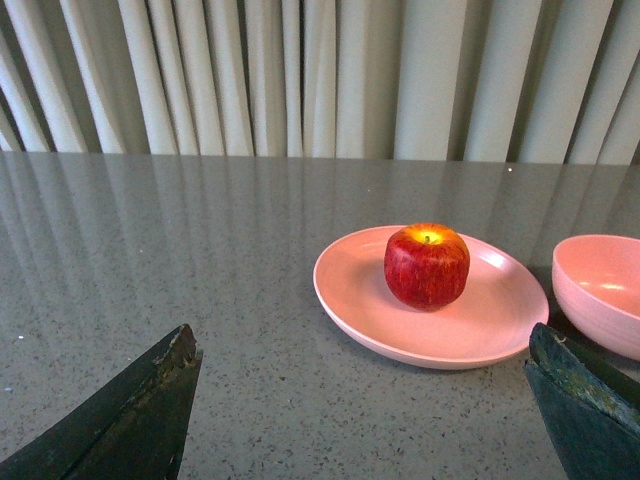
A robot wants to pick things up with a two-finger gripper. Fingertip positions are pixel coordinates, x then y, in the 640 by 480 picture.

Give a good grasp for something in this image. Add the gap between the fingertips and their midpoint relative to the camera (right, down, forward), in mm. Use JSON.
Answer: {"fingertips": [[373, 260], [480, 279]], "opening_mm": 90, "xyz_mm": [89, 20, 339]}

